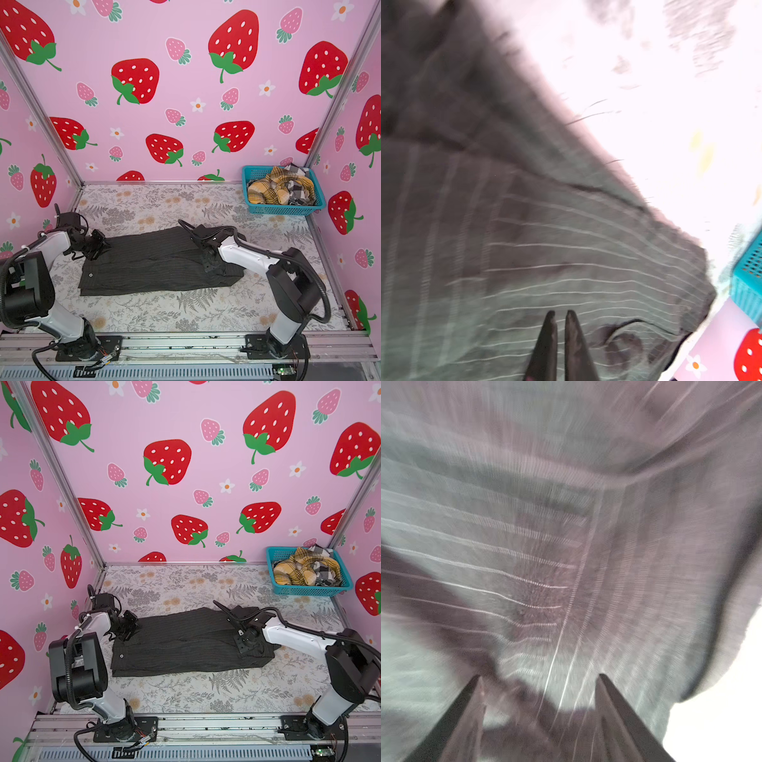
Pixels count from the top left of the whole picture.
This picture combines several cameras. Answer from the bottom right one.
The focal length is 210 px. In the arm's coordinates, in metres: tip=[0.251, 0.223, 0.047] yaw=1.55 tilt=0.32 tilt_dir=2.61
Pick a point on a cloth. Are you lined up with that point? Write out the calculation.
Cloth: pixel (436, 546)
Spot straight below the gripper: (527, 639)
Error right in the picture ~ -0.048 m
Error up in the picture ~ 0.055 m
Picture right, in the arm's axes = (cos(yaw), sin(yaw)) = (cos(1.55), sin(1.55)) = (0.021, 1.000)
Picture up, in the arm's axes = (-sin(yaw), cos(yaw)) = (-1.000, 0.021)
Move = error right * picture right + error up * picture up = -0.048 * (0.021, 1.000) + 0.055 * (-1.000, 0.021) = (-0.056, -0.047) m
Goal = tip + move = (0.251, 0.223) + (-0.056, -0.047) = (0.195, 0.176) m
Distance to move = sqrt((-0.056)**2 + (-0.047)**2) = 0.073 m
Lined up (within 0.02 m)? 0.073 >= 0.02, so no
